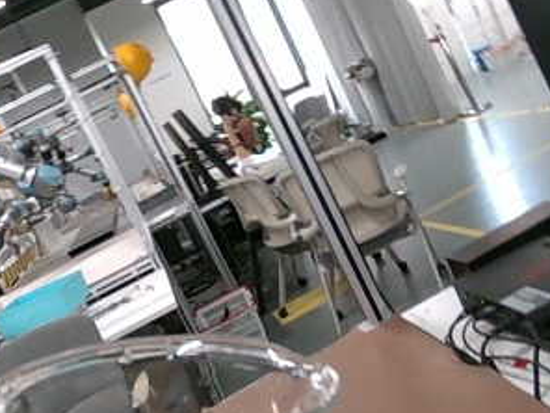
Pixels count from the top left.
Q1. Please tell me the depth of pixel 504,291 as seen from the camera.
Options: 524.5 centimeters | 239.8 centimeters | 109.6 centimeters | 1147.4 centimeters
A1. 109.6 centimeters

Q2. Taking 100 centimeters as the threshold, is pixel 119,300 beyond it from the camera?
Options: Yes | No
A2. Yes

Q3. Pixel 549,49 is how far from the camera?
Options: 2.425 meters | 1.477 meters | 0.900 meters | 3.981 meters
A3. 0.900 meters

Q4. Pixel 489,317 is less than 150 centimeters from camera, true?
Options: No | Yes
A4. Yes

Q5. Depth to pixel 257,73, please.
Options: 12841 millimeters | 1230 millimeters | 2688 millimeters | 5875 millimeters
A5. 1230 millimeters

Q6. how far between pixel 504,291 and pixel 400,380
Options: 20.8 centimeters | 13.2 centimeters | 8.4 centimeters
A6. 20.8 centimeters

